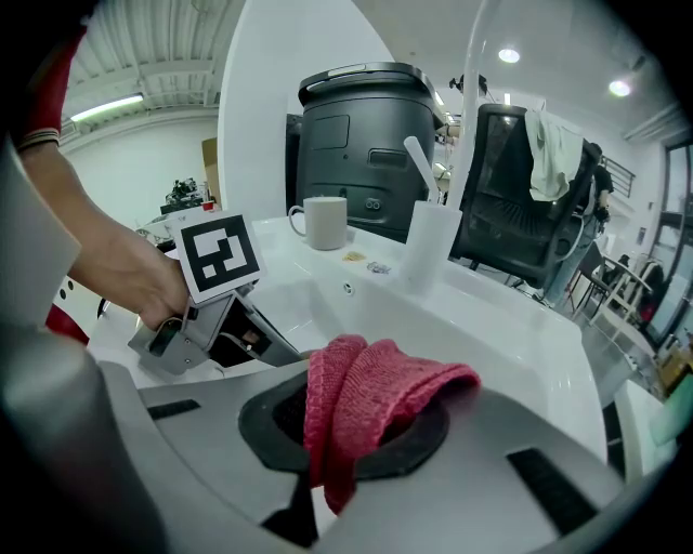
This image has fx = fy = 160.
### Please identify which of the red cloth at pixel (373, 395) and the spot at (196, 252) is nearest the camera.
The red cloth at pixel (373, 395), I think.

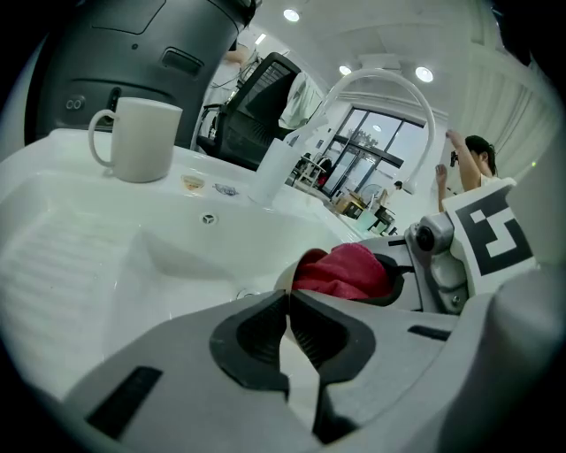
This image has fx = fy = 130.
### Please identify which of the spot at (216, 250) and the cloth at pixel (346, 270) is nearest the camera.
The cloth at pixel (346, 270), I think.

